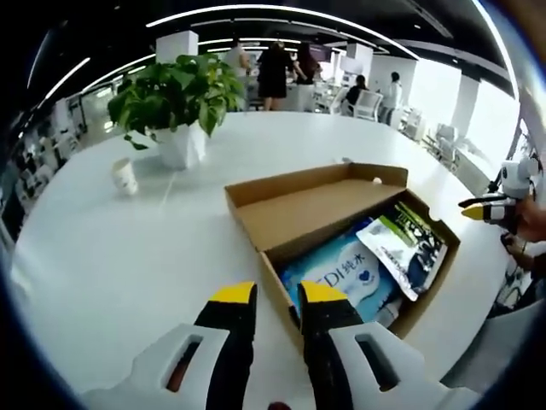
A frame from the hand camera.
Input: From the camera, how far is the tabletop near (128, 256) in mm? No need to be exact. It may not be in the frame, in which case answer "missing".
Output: 229
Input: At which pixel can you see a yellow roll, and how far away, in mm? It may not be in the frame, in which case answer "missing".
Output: missing
